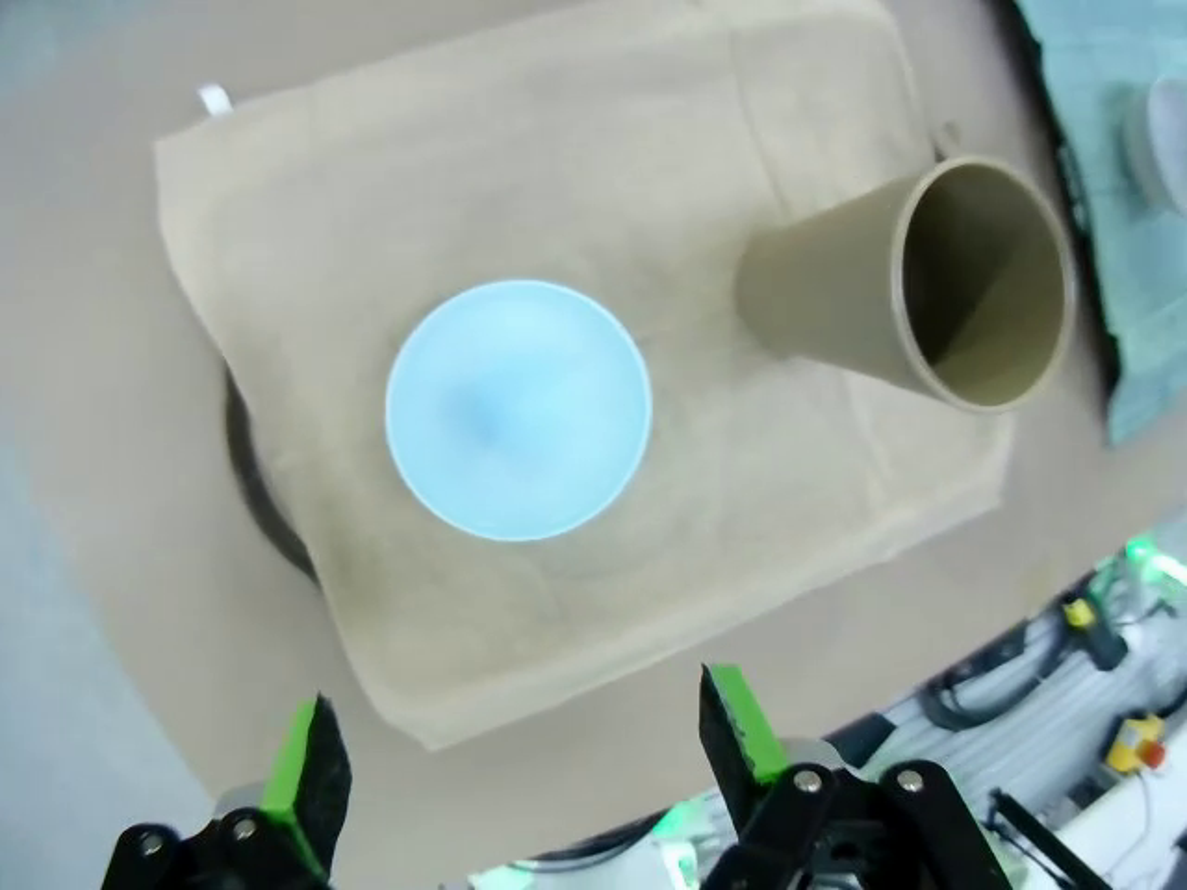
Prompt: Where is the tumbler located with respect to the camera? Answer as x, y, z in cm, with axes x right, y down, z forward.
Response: (15.7, -7.8, 26.7)

